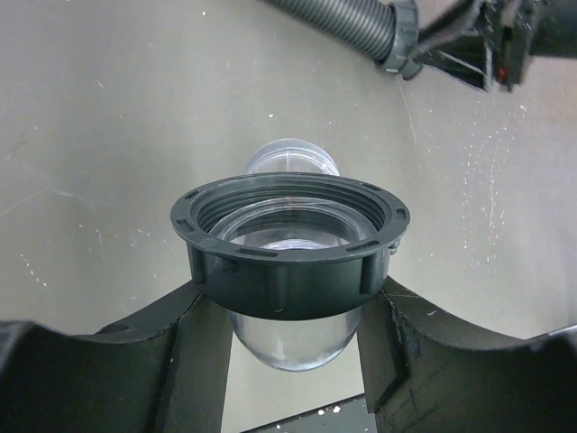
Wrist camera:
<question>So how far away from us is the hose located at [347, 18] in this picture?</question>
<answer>33.1cm.</answer>
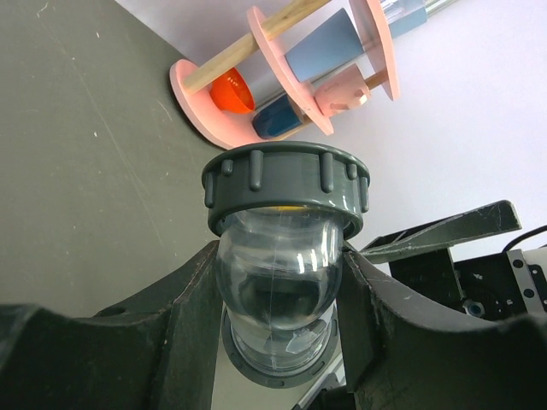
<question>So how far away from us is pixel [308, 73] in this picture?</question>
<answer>63.8cm.</answer>
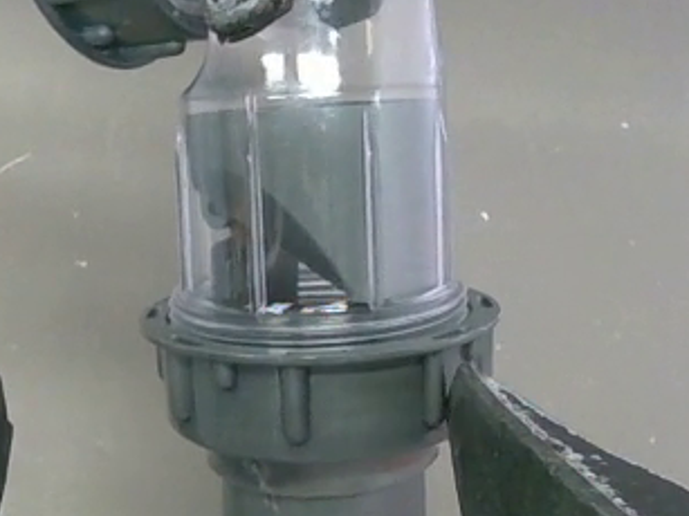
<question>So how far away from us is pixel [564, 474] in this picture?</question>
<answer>10.4cm.</answer>
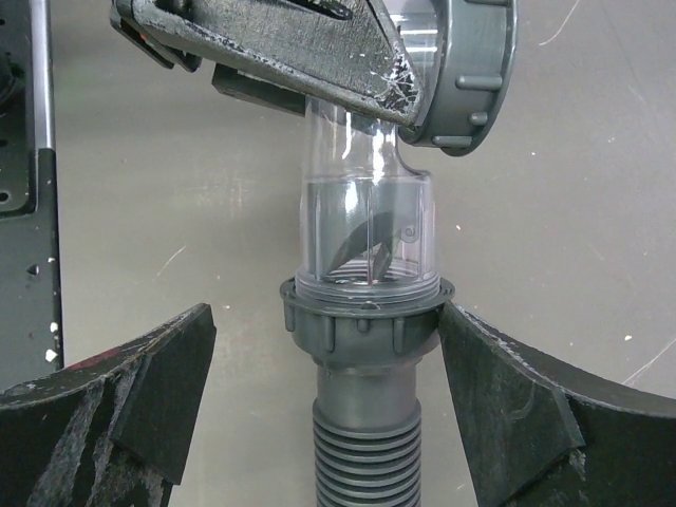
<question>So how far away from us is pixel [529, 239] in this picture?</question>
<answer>33.6cm.</answer>
